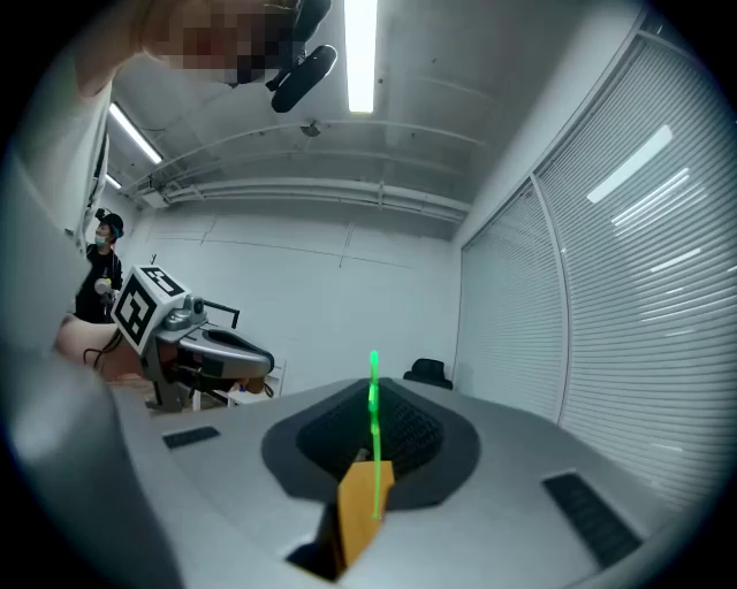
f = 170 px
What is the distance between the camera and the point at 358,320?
The depth is 194.5 cm.

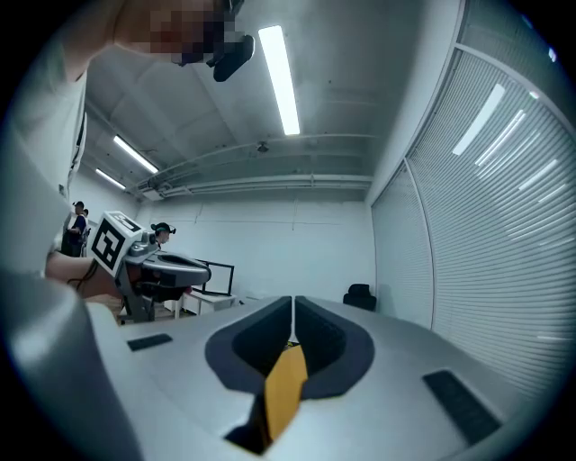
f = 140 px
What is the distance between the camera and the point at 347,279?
The depth is 208.4 cm.

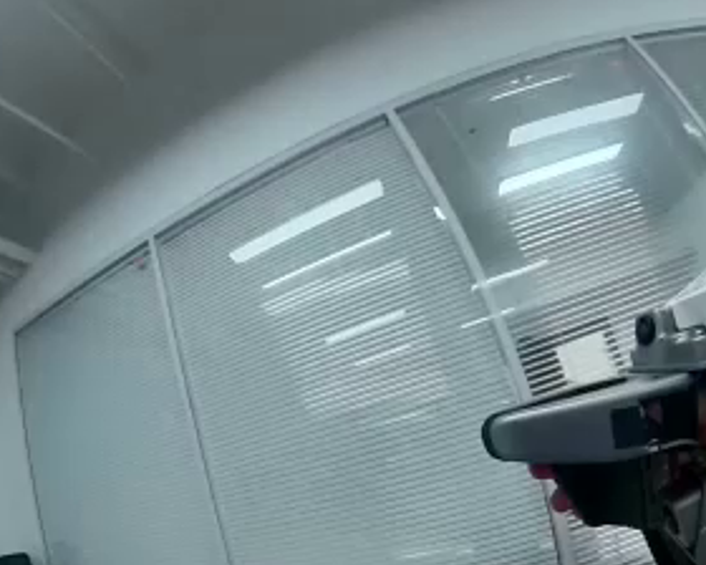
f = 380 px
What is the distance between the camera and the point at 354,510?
The depth is 110.7 cm.

